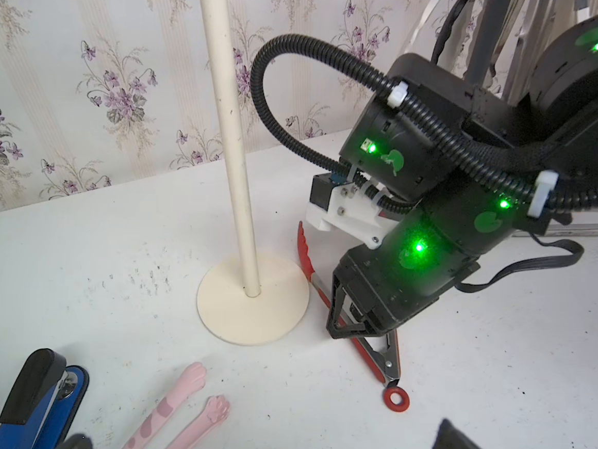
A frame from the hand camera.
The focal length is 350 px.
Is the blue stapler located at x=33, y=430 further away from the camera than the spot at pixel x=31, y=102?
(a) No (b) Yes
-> a
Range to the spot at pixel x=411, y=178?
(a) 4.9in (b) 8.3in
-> b
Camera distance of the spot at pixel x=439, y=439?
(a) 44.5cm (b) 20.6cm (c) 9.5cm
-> c
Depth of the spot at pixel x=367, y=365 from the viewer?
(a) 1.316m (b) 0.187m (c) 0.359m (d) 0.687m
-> c
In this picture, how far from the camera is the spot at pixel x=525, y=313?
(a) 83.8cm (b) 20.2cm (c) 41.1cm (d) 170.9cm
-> c
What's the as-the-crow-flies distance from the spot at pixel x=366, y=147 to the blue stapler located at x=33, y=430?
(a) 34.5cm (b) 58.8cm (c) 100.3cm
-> a
